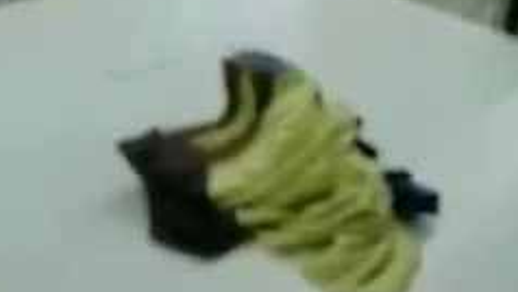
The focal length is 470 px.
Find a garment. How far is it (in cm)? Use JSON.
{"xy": [284, 190], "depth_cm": 38.1}
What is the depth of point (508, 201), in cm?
43.1
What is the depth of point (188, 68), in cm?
67.3
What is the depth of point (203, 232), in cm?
36.5
